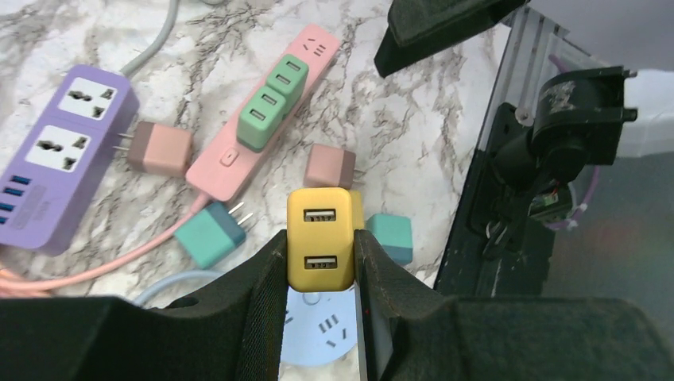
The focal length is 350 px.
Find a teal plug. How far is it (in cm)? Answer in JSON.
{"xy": [211, 234], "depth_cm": 28.3}
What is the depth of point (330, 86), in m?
0.399
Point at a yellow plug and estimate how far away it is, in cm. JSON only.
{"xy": [319, 205], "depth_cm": 13.3}
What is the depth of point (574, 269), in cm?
40.8
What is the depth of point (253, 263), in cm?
10.3
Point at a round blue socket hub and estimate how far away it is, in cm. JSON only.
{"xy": [321, 327], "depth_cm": 28.1}
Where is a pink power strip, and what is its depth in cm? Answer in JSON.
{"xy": [226, 166], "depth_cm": 30.3}
